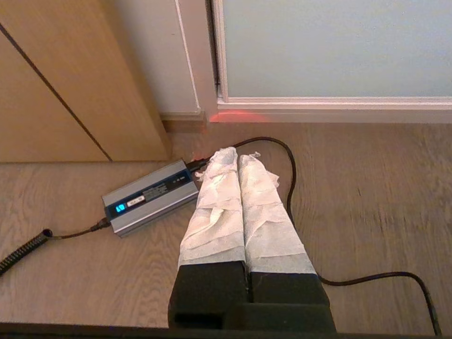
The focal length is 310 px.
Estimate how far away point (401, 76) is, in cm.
70.4
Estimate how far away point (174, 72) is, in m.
0.698
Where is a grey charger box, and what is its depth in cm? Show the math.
Position in the image: (164, 189)
Endpoints: (108, 218), (192, 178)
Apparent span = sqrt((192 - 108)**2 + (218 - 178)**2) = 93 px
True span ~ 22.4 cm
Depth = focal length * true span / apparent span = 310 * 22.4 / 93 = 74.7 cm
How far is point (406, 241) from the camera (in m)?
0.698
